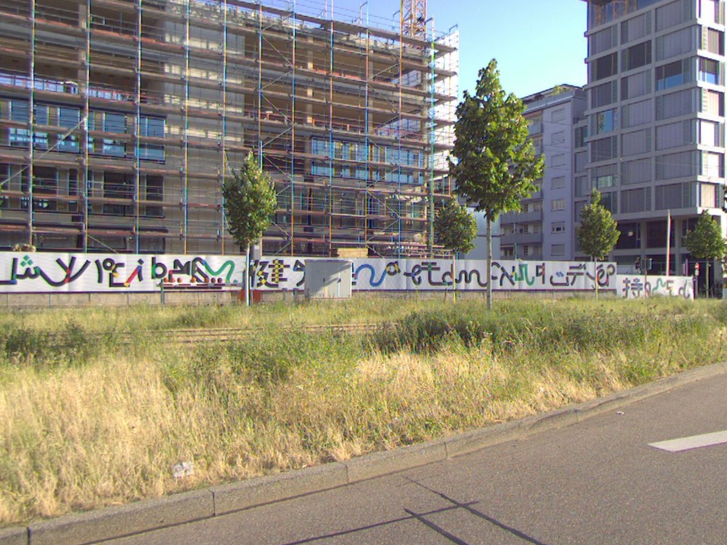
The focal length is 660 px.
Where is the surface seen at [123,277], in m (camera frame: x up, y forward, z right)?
(-0.27, 36.76, -13.50)

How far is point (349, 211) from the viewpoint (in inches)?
2028

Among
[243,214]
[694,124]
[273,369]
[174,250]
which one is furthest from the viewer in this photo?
[694,124]

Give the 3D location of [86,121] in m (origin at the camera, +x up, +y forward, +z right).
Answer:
(9.26, 41.52, -17.62)

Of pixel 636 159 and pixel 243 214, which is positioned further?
pixel 636 159

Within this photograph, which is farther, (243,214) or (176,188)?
(176,188)

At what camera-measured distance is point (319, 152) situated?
48607mm

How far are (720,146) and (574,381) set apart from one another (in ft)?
236

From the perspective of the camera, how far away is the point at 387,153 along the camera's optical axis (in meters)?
52.7

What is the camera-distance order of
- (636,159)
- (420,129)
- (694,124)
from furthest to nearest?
1. (636,159)
2. (694,124)
3. (420,129)

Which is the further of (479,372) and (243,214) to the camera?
(243,214)

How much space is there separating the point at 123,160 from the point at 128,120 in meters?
2.56

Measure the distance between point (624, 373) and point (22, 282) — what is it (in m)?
33.3

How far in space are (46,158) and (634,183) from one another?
59.2m

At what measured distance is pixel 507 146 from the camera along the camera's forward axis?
12.9 metres

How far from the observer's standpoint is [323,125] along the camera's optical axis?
48772 millimetres

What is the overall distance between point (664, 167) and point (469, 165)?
64041mm

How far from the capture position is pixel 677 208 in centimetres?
6785

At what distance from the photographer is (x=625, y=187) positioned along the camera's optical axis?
73.5 m

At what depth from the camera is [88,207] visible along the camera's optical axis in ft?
138

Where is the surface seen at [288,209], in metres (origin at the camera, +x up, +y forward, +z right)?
(4.60, 49.79, -5.70)

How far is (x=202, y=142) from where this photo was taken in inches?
1780

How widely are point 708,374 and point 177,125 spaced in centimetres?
4145
